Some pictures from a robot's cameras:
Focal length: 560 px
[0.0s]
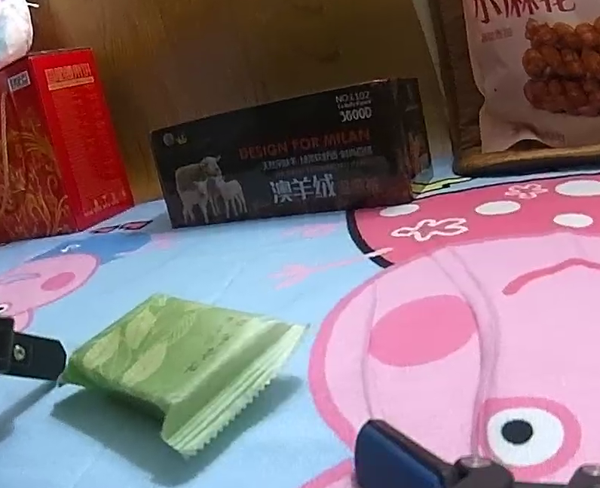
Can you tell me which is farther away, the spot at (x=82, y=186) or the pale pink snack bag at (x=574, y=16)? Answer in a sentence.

Comparing the spot at (x=82, y=186) with the pale pink snack bag at (x=574, y=16), the object at greater depth is the spot at (x=82, y=186).

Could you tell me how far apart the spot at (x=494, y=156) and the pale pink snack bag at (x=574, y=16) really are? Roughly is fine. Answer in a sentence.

Going straight from the spot at (x=494, y=156) to the pale pink snack bag at (x=574, y=16) covers 144mm.

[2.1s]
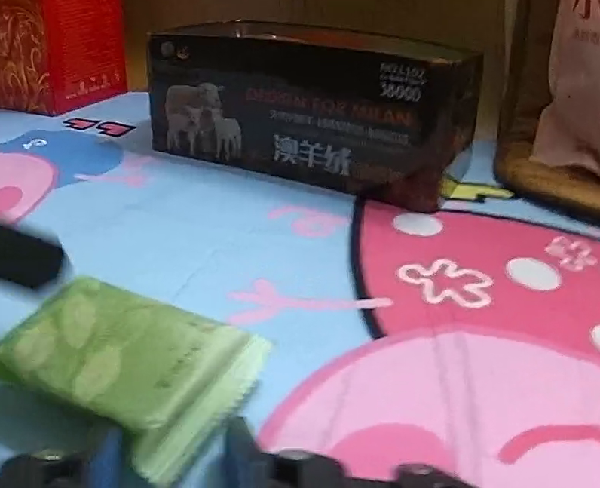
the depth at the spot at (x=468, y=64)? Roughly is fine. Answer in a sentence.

The z-distance from the camera to the spot at (x=468, y=64) is 319mm.

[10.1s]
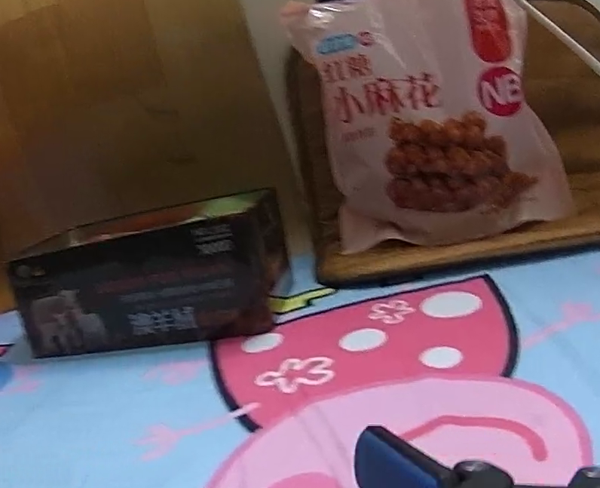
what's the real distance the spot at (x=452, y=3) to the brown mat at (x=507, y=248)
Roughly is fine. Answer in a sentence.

The spot at (x=452, y=3) and the brown mat at (x=507, y=248) sit about 209mm from each other.

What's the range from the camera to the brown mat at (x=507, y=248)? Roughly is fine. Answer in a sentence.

The depth at the brown mat at (x=507, y=248) is 412mm.

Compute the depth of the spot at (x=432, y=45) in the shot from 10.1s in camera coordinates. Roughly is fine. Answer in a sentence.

The distance from the camera to the spot at (x=432, y=45) in the shot from 10.1s comes out to 455mm.

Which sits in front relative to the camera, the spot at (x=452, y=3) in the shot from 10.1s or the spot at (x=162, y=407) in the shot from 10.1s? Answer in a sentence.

The nearer to the camera, of the spot at (x=452, y=3) in the shot from 10.1s and the spot at (x=162, y=407) in the shot from 10.1s, is the spot at (x=162, y=407) in the shot from 10.1s.

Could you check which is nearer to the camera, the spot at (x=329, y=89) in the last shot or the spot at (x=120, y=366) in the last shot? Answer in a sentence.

Of the spot at (x=329, y=89) in the last shot and the spot at (x=120, y=366) in the last shot, the lower depth value goes to the spot at (x=120, y=366) in the last shot.

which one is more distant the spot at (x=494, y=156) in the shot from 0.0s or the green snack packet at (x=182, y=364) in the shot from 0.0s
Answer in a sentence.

Looking at the spot at (x=494, y=156) in the shot from 0.0s and the green snack packet at (x=182, y=364) in the shot from 0.0s, the one further back is the spot at (x=494, y=156) in the shot from 0.0s.

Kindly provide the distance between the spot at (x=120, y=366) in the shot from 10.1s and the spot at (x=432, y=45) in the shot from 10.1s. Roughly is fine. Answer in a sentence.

In the real scene, the spot at (x=120, y=366) in the shot from 10.1s and the spot at (x=432, y=45) in the shot from 10.1s are separated by 361mm, point to point.

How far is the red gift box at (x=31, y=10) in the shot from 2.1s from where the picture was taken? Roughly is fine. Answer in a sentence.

Measured from the camera, the red gift box at (x=31, y=10) in the shot from 2.1s is 432mm away.

